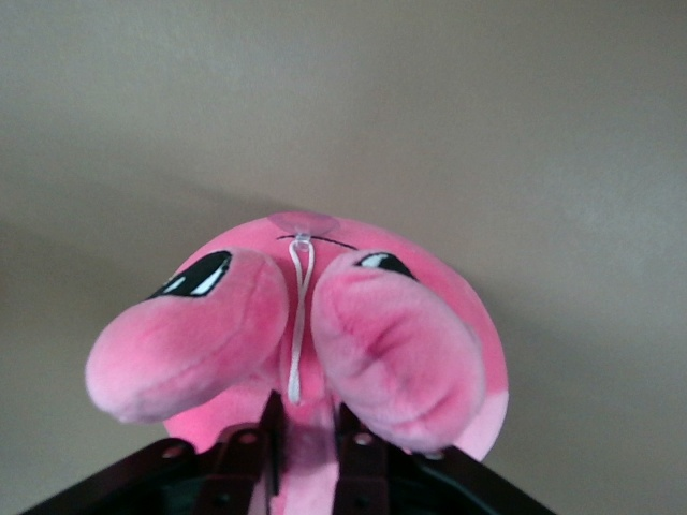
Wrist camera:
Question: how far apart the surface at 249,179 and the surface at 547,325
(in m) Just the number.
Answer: 0.224

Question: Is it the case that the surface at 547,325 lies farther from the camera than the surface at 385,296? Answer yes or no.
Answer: Yes

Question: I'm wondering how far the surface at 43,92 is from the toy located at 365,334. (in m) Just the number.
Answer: 0.279

